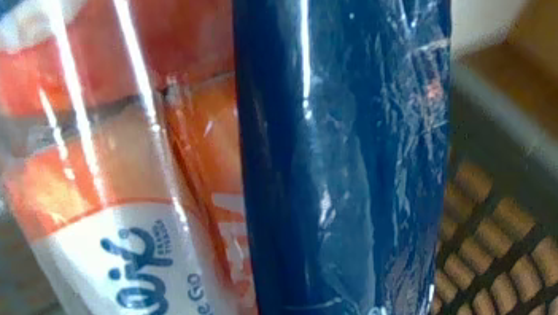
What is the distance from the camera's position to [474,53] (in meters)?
0.858

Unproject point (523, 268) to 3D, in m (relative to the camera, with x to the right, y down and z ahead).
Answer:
(0.153, 0.069, 0.312)

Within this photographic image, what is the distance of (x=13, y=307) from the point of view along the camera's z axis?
380 mm

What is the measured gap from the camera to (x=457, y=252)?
357 mm

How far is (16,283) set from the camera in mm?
366

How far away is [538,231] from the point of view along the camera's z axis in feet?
0.990

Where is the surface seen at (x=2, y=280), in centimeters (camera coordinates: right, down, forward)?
(-19.2, 8.6, 35.5)

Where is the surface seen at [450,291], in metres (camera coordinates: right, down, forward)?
(0.127, 0.099, 0.370)

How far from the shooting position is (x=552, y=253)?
29.4 cm

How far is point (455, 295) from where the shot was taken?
1.200 feet

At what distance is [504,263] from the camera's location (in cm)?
32.5

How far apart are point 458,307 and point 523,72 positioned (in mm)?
608

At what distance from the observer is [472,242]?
0.345 meters

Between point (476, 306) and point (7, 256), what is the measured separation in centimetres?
32.2
